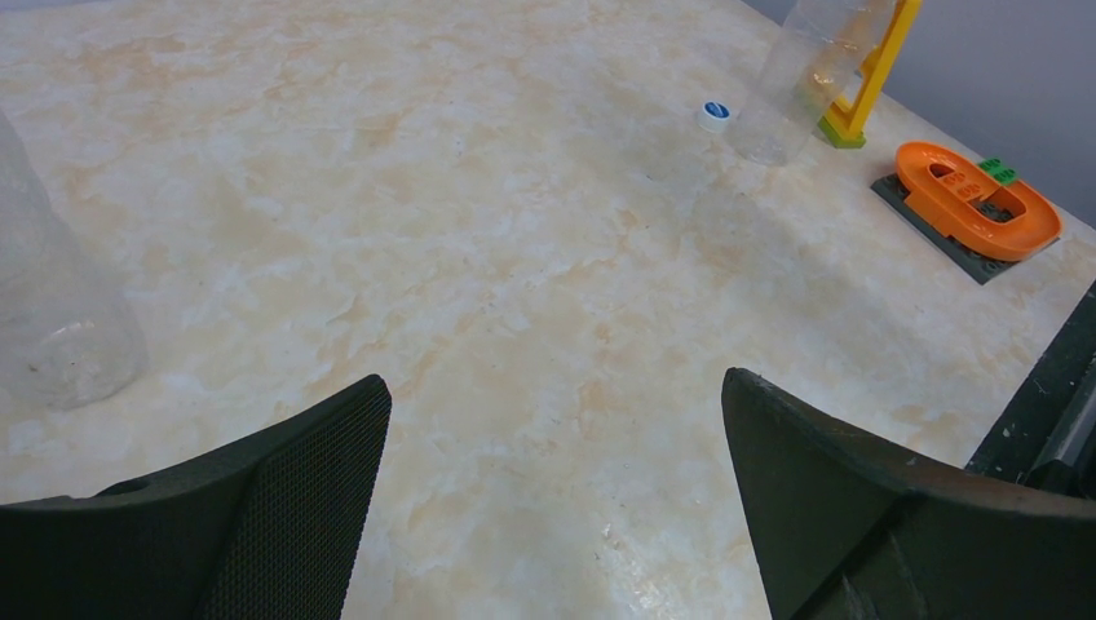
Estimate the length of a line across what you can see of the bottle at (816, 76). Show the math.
Real span ~ 6.8 cm
Edges: (773, 45), (840, 94)
Span in pixels = sqrt((840 - 773)**2 + (94 - 45)**2) = 83 px
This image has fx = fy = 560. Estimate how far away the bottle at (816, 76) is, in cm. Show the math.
Distance = focal length * real span / span in pixels = 560 * 6.8 / 83 = 45.9 cm
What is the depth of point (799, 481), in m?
0.103
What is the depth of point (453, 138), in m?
0.450
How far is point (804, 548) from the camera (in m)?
0.101
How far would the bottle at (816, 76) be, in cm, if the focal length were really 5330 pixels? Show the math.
Distance = focal length * real span / span in pixels = 5330 * 6.8 / 83 = 436.7 cm
